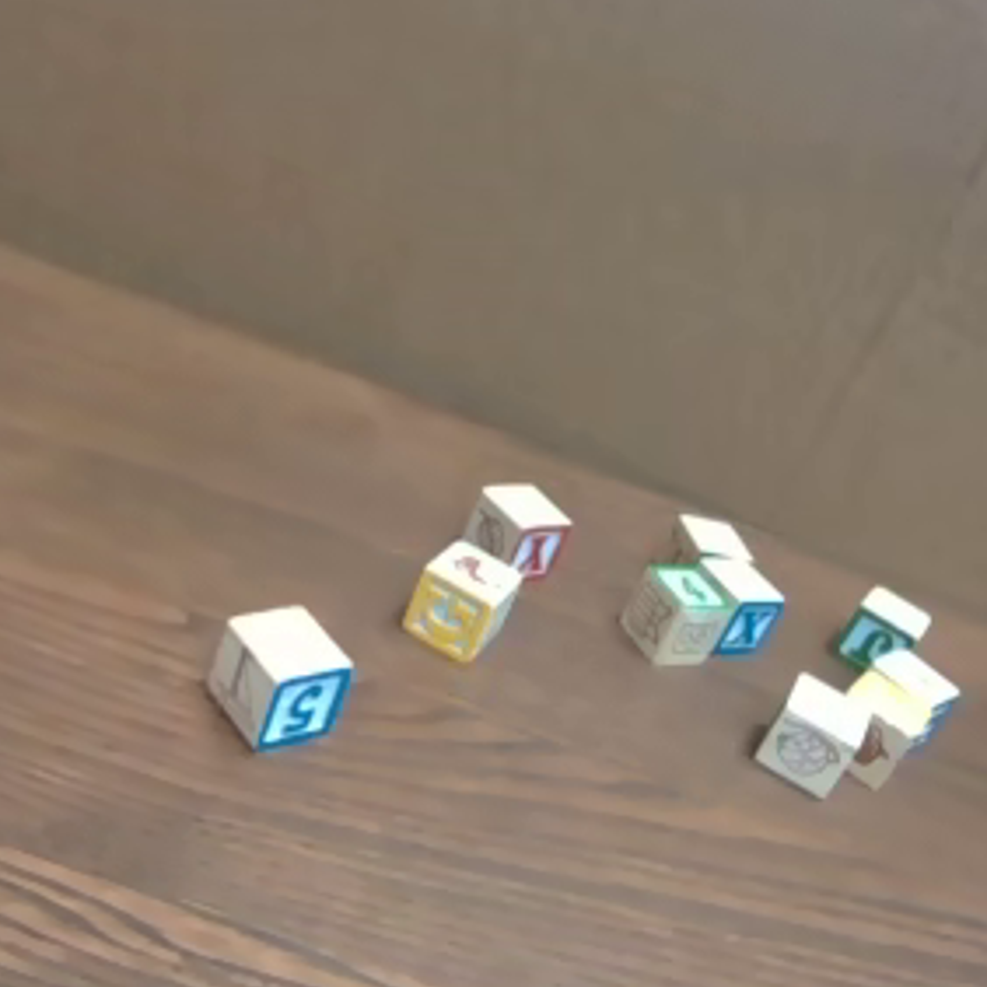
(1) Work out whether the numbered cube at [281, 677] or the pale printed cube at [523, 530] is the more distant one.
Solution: pale printed cube
